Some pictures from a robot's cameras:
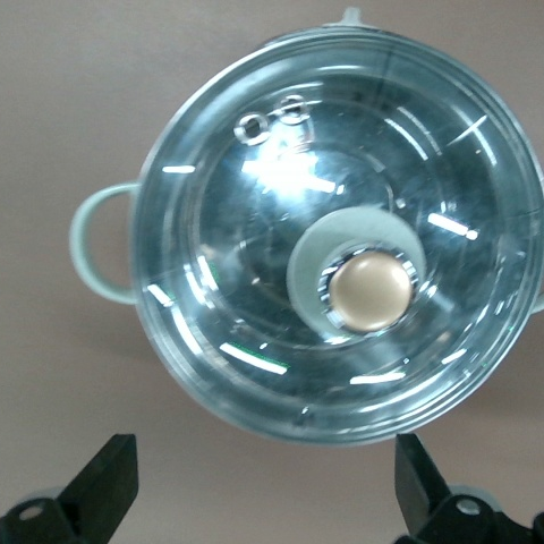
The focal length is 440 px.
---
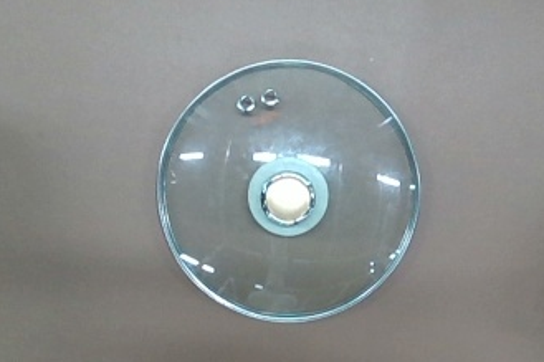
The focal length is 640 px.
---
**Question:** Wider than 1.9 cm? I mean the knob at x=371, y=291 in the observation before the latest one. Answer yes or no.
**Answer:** Yes

